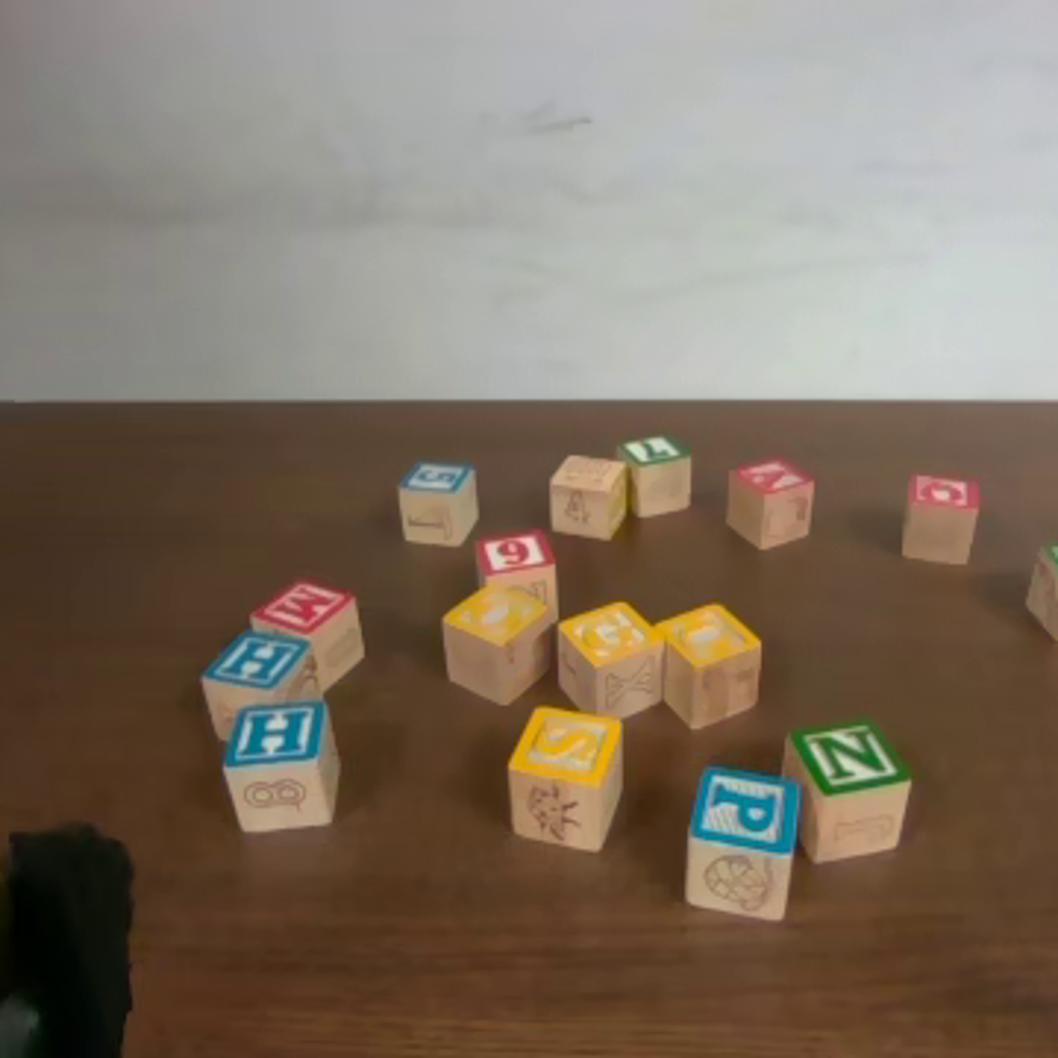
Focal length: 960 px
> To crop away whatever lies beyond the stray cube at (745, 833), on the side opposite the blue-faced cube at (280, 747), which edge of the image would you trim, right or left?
Right
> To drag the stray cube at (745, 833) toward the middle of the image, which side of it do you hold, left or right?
Left
